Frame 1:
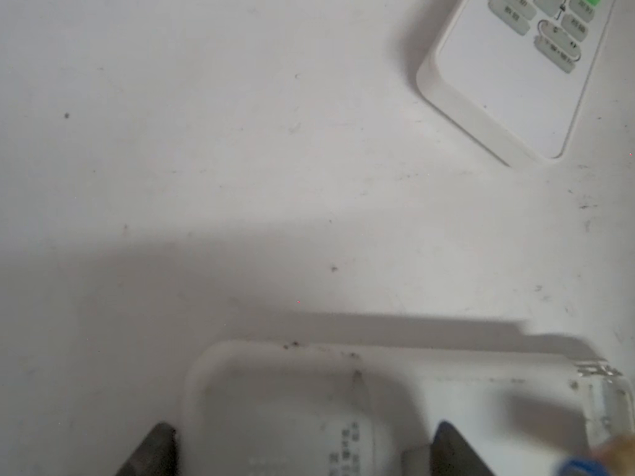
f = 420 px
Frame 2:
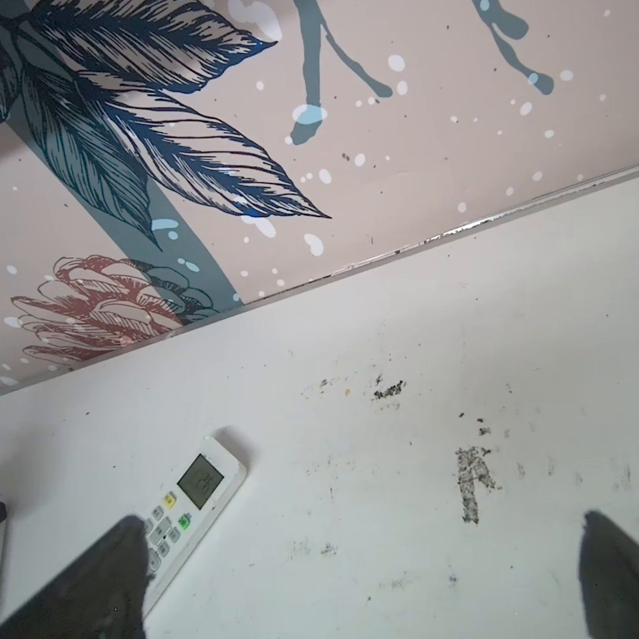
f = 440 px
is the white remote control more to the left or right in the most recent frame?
left
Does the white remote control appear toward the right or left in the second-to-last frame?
right
